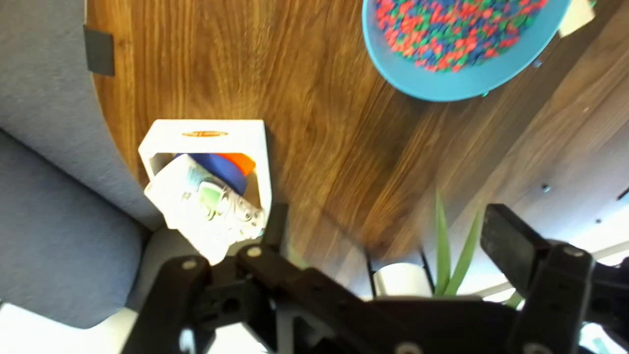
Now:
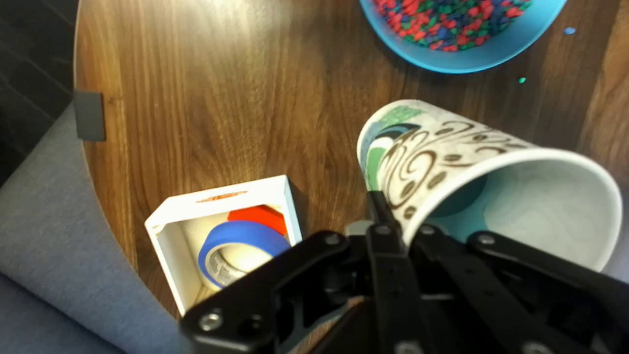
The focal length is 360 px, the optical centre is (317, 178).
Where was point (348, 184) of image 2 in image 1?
[322, 145]
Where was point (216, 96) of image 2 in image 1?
[220, 57]
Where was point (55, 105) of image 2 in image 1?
out of view
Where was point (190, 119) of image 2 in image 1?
[194, 72]
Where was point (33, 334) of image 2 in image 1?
[15, 170]
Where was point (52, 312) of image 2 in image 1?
[31, 152]
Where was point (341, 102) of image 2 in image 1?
[330, 83]
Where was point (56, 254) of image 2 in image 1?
[31, 101]
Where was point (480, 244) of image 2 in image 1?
on the gripper
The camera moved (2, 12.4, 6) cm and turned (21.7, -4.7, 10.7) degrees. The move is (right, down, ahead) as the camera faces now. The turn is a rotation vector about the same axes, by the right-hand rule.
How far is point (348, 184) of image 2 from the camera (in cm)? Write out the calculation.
Same point in image 1: (322, 145)
Lens distortion: small
With the camera's turn undone = (322, 145) rotated by (-21.7, 4.7, -10.7) degrees = (359, 281)
Disparity in y = 281 - 184 = 97 px
Pixels from centre = 281 - 178 = 103 px
Depth = (focal length × move down - pixels from centre × move ahead) / disparity = (360 × 12.4 - 103 × 6) / 97 = (4464 - 618) / 97 = 3846 / 97 = 39.6 cm
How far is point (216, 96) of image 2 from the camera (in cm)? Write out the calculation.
Same point in image 1: (220, 57)
Lens distortion: small
With the camera's turn undone = (220, 57) rotated by (-21.7, 4.7, -10.7) degrees = (248, 214)
Disparity in y = 214 - 96 = 118 px
Pixels from centre = 214 - 178 = 36 px
Depth = (focal length × move down - pixels from centre × move ahead) / disparity = (360 × 12.4 - 36 × 6) / 118 = (4464 - 216) / 118 = 4248 / 118 = 36.0 cm
